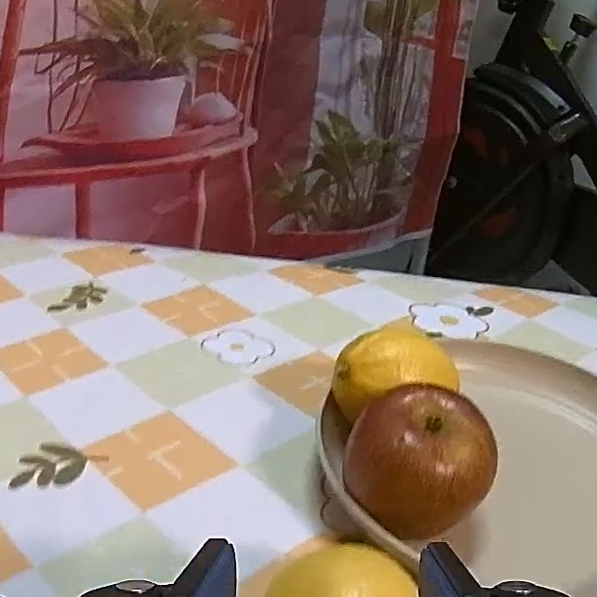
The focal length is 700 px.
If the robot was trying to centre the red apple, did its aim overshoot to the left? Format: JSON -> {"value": "yes"}
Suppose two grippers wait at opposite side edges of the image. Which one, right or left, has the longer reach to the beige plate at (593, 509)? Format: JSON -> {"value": "left"}
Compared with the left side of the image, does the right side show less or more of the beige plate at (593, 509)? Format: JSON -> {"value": "more"}
